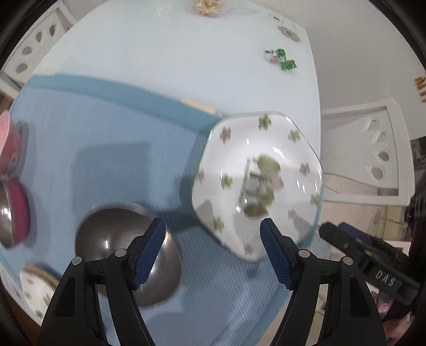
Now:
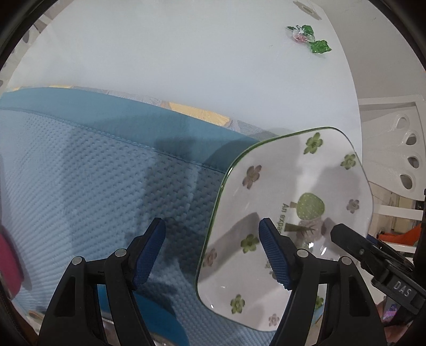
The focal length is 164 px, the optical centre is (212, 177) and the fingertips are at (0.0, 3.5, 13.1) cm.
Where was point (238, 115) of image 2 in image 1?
[221, 109]
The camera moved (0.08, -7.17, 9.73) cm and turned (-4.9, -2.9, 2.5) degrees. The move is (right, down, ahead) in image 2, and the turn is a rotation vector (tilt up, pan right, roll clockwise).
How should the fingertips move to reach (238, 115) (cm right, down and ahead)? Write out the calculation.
In image 1: (221, 109)
Lens distortion: too large to triangulate
Depth by eye ≈ 14.4 cm
Right of the camera ≈ 2.5 cm
Down from the camera ≈ -5.8 cm
From the fingertips = (right, down, depth) − fingertips = (2.5, -5.8, 14.4) − (0.0, 3.5, 13.1) = (2.5, -9.3, 1.3) cm
Between the fingers? no
